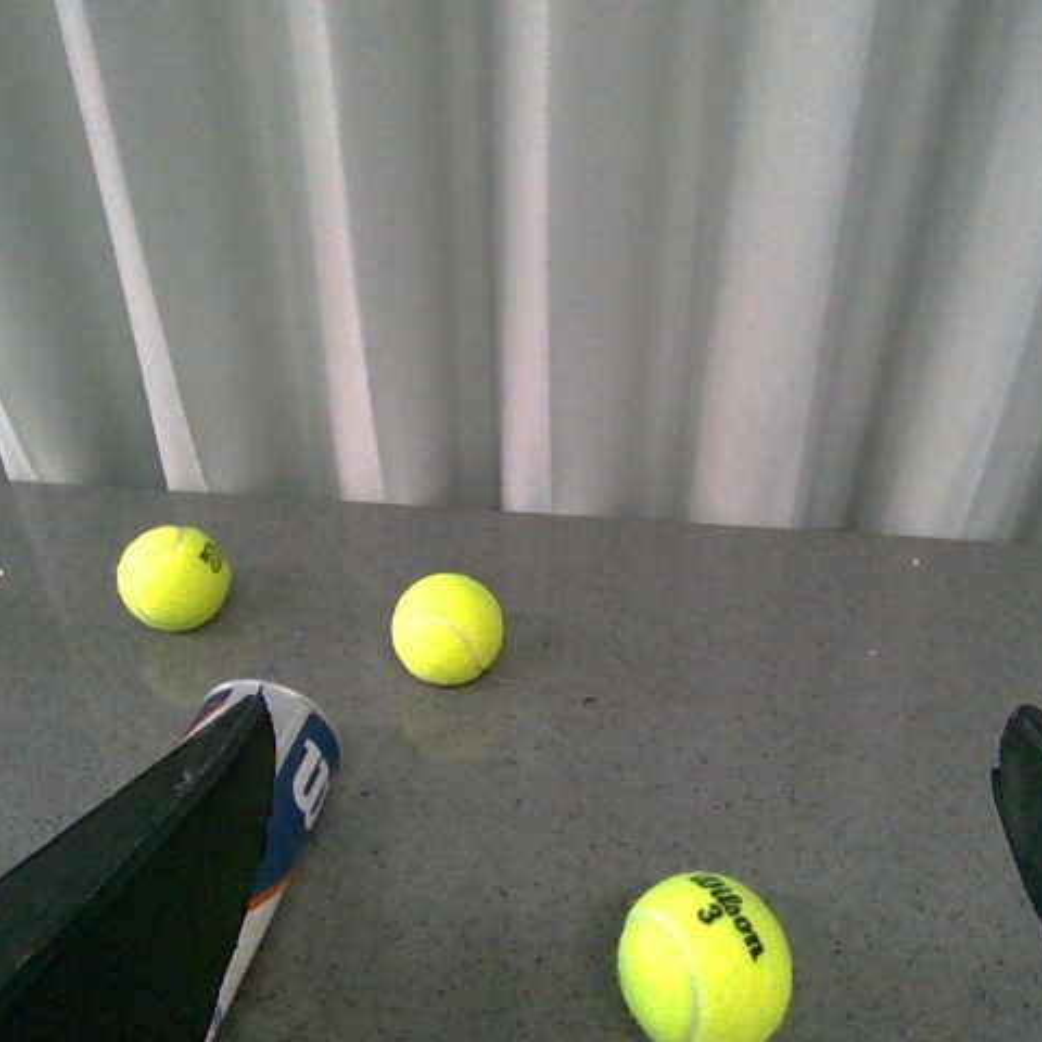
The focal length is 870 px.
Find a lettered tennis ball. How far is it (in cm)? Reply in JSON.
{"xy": [704, 956], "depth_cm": 30.9}
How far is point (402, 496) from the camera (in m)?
0.738
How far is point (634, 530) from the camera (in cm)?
70.7
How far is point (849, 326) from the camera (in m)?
0.656
